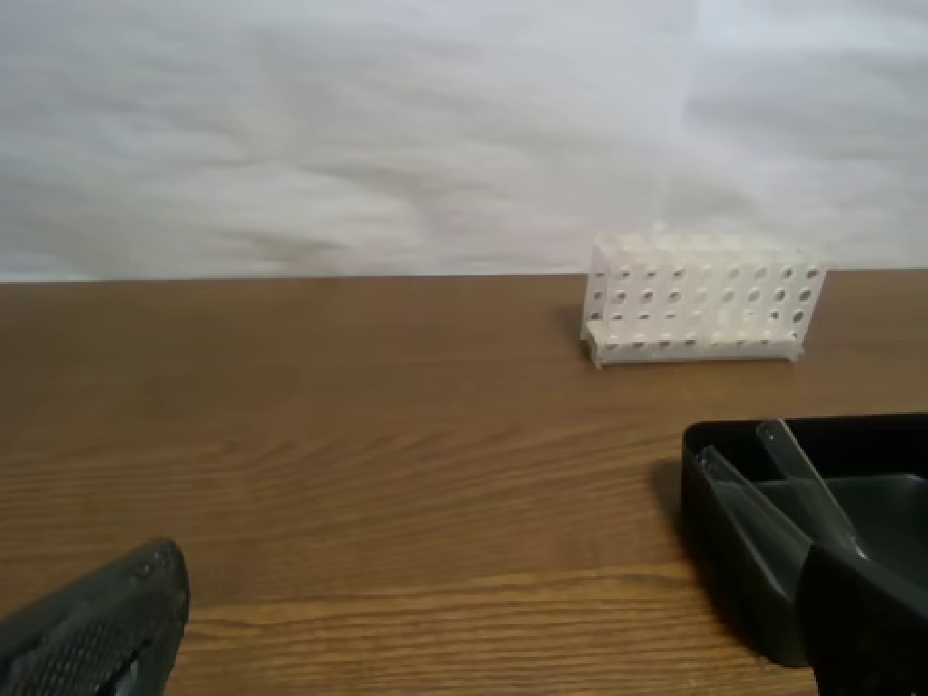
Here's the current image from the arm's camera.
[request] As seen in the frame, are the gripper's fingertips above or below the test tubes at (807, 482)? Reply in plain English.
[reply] The gripper's fingertips appear below the test tubes at (807, 482) in the frame.
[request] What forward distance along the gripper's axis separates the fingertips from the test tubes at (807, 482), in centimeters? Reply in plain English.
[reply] Only counting the approach direction, the test tubes at (807, 482) is forward of the fingertip plane by 24.1 centimeters.
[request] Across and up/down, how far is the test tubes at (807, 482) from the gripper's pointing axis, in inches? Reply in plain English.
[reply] The alignment correction needed for the test tubes at (807, 482) in the gripper's frame is 7.0 inches right and 6.5 inches down.
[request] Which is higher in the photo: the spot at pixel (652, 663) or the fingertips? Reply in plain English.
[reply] The fingertips are higher in the photo.
